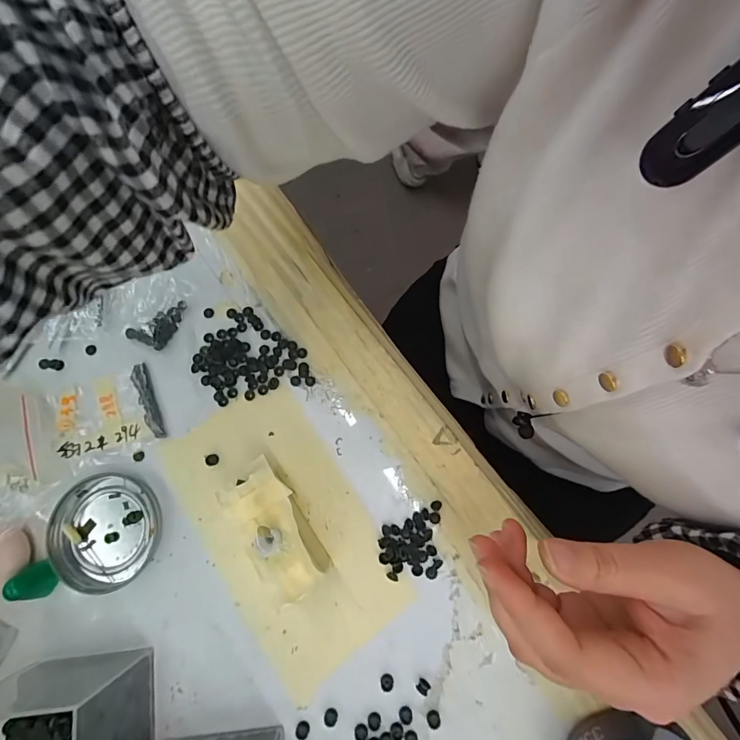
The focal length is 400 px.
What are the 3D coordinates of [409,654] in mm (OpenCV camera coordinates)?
(27, 192, 272)

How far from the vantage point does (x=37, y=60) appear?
4.97 inches

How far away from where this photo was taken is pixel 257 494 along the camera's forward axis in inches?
10.33

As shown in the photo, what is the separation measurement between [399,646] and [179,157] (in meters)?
0.31

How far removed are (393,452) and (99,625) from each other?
237 millimetres

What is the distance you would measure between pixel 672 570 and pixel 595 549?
3.0cm

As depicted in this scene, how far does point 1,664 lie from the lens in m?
0.28

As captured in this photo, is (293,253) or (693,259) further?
(293,253)

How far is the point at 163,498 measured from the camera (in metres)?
0.30

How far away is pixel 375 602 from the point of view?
10.86 inches

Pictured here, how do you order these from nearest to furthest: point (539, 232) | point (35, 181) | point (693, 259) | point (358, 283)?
point (35, 181), point (693, 259), point (539, 232), point (358, 283)

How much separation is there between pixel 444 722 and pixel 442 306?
0.38m

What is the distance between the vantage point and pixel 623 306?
0.19m

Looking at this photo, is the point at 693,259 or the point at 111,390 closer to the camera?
the point at 693,259

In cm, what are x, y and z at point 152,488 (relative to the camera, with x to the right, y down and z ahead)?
(-16.2, 8.8, 29.9)

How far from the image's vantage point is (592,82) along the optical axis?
14.5 centimetres

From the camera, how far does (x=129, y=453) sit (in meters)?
0.30

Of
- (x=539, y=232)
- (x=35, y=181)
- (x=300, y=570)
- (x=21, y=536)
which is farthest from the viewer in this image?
(x=21, y=536)

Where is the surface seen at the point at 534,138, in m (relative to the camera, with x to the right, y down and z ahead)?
(0.069, -0.097, 0.169)

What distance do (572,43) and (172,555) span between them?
35.7 cm

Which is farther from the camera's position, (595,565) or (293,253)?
(293,253)

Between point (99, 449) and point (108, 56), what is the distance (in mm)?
262

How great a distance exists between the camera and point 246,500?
0.26m
